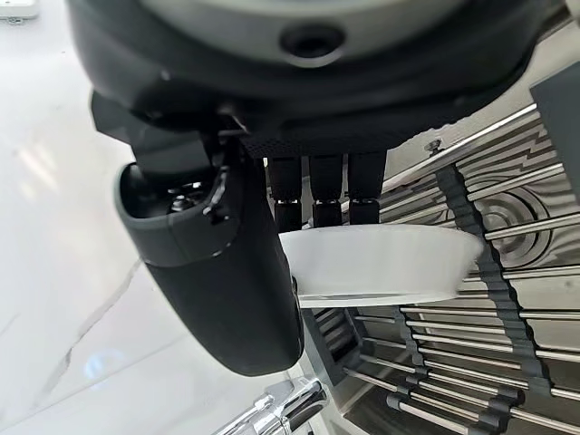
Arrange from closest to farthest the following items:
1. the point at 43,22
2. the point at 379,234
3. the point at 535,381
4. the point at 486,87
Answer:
the point at 486,87 → the point at 379,234 → the point at 535,381 → the point at 43,22

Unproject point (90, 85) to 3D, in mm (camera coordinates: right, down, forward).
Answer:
(-302, -214, 417)

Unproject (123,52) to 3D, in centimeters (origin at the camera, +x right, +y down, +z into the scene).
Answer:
(-2.4, -2.6, 4.0)

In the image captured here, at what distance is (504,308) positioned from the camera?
0.687 ft

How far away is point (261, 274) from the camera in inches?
2.44

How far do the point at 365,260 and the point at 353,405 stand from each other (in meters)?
0.31

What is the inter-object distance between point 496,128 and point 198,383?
0.45m

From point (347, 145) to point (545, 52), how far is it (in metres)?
0.13

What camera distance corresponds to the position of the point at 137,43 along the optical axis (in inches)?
1.55

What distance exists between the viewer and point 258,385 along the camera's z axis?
433mm

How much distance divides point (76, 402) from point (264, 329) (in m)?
0.43

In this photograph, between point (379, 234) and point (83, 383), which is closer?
point (379, 234)

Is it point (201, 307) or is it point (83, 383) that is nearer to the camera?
point (201, 307)

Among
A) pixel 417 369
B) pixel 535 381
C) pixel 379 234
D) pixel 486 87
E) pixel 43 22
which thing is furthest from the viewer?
pixel 43 22

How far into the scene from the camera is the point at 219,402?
1.337 feet

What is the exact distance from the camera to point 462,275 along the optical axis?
0.466 feet

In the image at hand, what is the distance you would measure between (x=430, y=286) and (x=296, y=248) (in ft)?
0.23

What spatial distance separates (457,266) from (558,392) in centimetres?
14.7

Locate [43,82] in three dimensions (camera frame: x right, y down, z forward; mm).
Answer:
(-355, -208, 394)

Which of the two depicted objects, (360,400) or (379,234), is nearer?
(379,234)

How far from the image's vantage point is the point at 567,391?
179 millimetres

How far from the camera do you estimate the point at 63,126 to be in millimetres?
394

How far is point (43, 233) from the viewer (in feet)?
1.19
